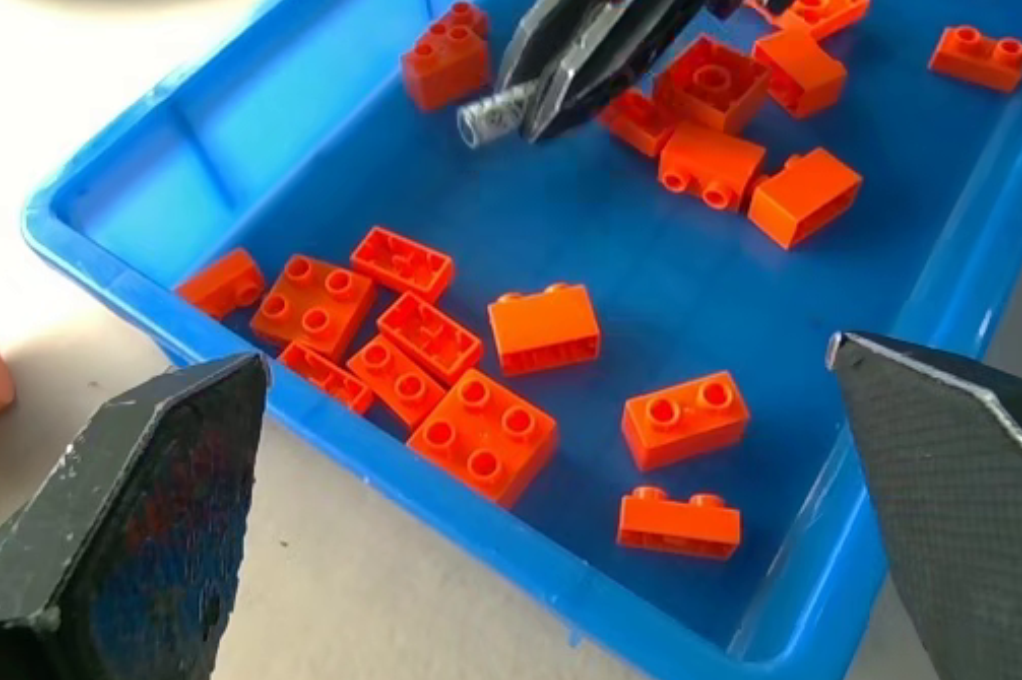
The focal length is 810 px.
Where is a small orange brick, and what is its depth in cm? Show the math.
Position in the image: (679, 423)
Endpoints: (625, 439), (742, 402)
Size in the image = sqrt((742 - 625)^2 + (439 - 402)^2) = 123 px
Physical size: about 3.2 cm
Depth = focal length * physical size / size in the image = 810 * 3.2 / 123 = 21.1 cm
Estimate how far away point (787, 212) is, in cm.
24.2
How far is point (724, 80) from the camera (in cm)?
26.9
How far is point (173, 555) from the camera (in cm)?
7.1
